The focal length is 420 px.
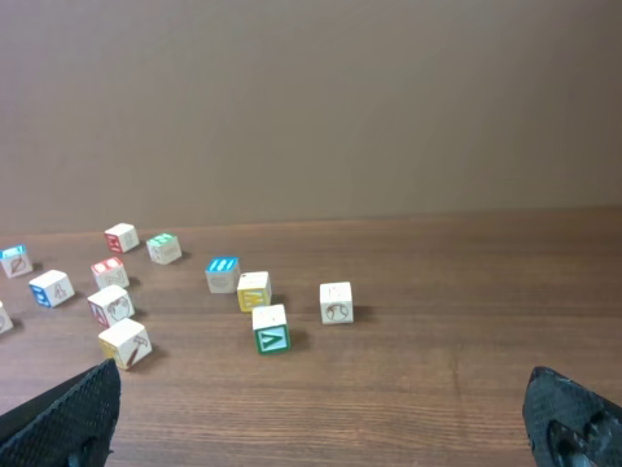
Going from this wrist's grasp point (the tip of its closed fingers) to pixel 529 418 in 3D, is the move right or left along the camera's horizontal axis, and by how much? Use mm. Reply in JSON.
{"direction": "right", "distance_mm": 46}

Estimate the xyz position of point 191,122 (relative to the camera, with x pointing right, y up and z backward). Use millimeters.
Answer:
(-167, 155, -593)

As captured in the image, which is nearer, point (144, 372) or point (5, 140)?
point (144, 372)

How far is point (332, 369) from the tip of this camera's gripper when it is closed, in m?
0.271

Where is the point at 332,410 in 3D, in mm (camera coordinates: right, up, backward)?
(16, -132, -314)

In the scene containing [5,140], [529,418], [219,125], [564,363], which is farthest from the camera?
[5,140]

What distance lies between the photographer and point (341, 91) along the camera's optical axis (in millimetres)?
550

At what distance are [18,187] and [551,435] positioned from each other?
2.579ft

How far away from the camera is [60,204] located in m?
0.677

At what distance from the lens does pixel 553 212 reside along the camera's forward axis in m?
0.573

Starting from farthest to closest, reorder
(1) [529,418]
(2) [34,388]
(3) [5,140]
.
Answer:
1. (3) [5,140]
2. (2) [34,388]
3. (1) [529,418]

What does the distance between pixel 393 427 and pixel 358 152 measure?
382 mm

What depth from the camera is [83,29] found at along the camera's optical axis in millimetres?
553

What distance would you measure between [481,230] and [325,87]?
27.8 centimetres

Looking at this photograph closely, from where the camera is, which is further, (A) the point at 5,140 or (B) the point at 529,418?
(A) the point at 5,140

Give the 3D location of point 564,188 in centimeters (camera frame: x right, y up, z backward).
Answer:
(35.3, 6.2, -57.1)

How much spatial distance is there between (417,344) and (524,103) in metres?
0.359

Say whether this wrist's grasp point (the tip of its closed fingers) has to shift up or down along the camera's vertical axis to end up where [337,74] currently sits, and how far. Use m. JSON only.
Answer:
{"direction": "up", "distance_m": 0.240}

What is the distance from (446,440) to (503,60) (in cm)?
44.8

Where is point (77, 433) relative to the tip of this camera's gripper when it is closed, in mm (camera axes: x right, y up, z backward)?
(-47, -4, 14)

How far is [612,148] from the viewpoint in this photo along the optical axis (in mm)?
540

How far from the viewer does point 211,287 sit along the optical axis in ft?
1.569

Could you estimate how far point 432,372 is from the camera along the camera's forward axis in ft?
1.102

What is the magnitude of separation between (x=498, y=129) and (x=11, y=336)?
622 mm

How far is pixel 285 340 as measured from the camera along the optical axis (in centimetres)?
37.7

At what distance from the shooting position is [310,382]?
0.342 metres

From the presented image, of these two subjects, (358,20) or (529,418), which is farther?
(358,20)
